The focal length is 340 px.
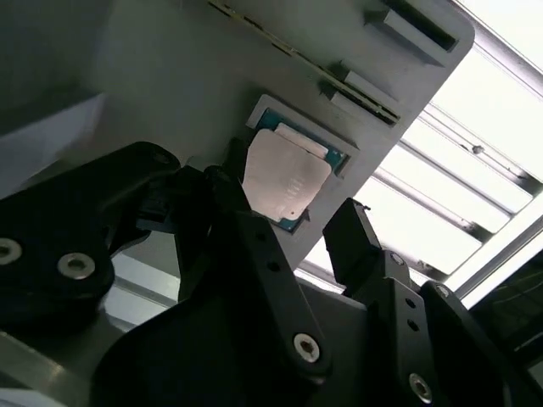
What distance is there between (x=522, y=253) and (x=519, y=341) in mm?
1565

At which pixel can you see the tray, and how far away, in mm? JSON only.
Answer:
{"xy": [170, 69], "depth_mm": 161}

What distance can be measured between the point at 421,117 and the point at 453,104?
0.057 feet

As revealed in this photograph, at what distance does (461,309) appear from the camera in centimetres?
10.3

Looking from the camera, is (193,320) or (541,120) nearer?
(193,320)

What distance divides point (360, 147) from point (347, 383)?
0.13 m

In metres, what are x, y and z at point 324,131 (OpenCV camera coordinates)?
(0.027, -0.034, 0.164)

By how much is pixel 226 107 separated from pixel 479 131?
0.454ft

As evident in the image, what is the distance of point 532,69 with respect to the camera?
0.551ft

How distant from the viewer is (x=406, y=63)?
15.9 cm

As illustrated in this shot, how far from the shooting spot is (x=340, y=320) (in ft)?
0.27

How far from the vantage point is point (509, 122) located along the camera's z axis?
0.593ft

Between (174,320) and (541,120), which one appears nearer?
(174,320)

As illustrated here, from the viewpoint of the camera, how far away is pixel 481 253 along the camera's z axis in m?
0.22

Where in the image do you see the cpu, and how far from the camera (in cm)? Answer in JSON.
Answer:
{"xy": [284, 178], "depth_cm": 17.2}

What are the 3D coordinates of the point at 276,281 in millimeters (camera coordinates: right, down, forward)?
(1, 18, 74)

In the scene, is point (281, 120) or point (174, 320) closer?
point (174, 320)

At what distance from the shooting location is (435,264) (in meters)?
0.23

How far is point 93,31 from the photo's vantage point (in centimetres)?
15.4
